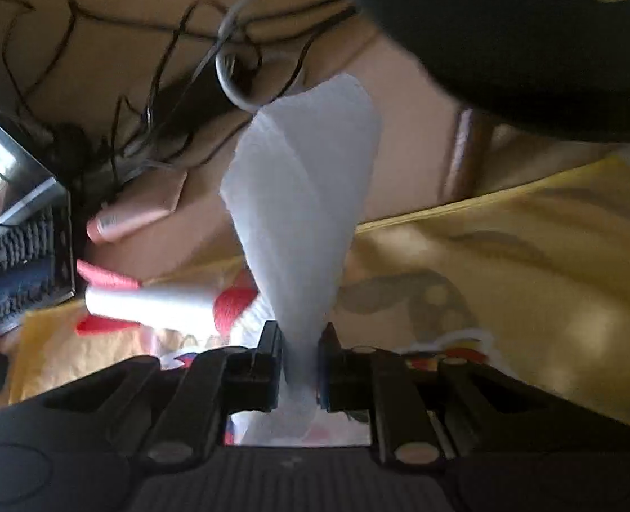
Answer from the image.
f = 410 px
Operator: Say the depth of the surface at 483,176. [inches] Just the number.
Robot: 7.9
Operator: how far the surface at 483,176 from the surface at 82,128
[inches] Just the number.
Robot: 17.6
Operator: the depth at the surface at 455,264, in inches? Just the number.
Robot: 7.4
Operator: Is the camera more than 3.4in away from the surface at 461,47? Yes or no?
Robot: Yes.
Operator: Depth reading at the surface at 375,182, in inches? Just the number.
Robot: 9.5
